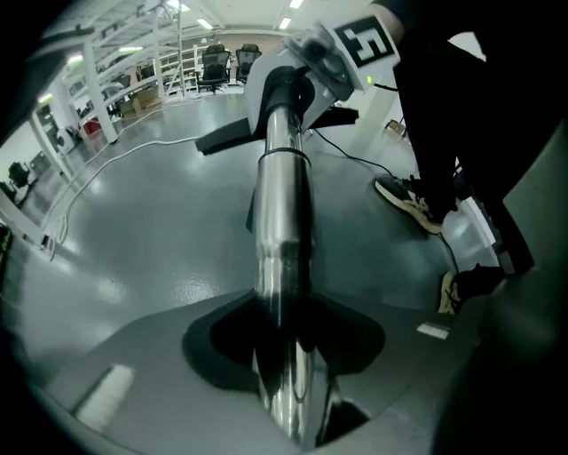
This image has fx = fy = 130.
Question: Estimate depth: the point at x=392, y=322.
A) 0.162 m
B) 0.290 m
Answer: A) 0.162 m

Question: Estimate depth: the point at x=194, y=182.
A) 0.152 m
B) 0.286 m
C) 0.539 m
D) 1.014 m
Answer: B) 0.286 m

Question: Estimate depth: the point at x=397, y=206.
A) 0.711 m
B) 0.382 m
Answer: B) 0.382 m

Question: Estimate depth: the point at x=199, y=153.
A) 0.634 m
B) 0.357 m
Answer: B) 0.357 m

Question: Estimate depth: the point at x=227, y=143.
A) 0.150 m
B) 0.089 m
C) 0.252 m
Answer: A) 0.150 m

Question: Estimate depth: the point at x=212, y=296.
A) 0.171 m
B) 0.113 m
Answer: A) 0.171 m

